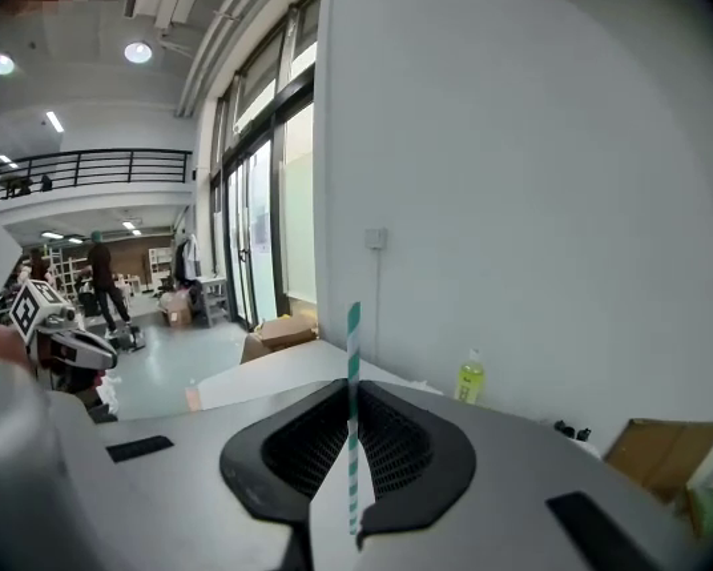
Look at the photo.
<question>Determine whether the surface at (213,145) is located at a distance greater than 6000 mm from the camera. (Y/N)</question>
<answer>N.</answer>
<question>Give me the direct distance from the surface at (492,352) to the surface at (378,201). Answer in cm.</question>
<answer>65.2 cm.</answer>
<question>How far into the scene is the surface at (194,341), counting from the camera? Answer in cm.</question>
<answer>224.5 cm.</answer>
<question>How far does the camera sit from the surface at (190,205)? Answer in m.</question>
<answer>3.349 m.</answer>
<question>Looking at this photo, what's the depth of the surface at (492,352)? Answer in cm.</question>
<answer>53.6 cm.</answer>
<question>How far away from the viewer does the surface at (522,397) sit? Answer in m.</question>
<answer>0.478 m.</answer>
